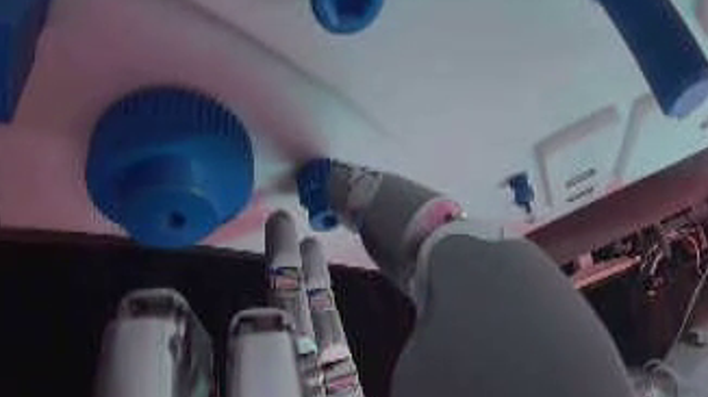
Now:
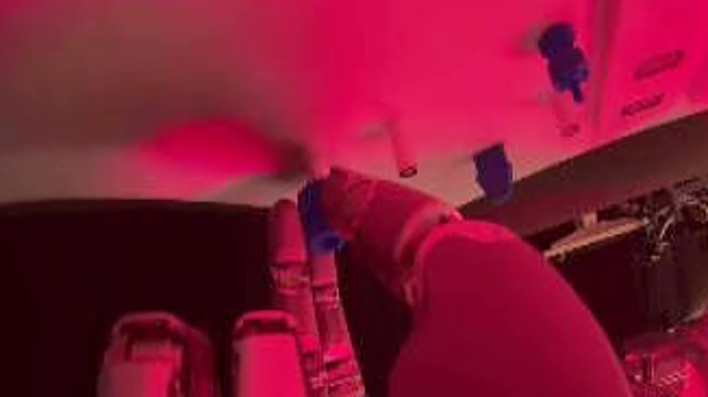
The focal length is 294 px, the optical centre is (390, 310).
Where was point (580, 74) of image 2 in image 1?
[530, 198]
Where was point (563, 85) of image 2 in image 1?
[519, 203]
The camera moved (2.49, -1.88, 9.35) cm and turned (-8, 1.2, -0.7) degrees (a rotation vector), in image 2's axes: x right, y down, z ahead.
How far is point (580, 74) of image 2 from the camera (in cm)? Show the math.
Same point in image 1: (530, 198)
Lens distortion: too large to triangulate
Estimated depth ≈ 7.4 cm
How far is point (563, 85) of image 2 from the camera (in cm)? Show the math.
Same point in image 1: (519, 203)
Lens distortion: too large to triangulate
Estimated depth ≈ 7.8 cm
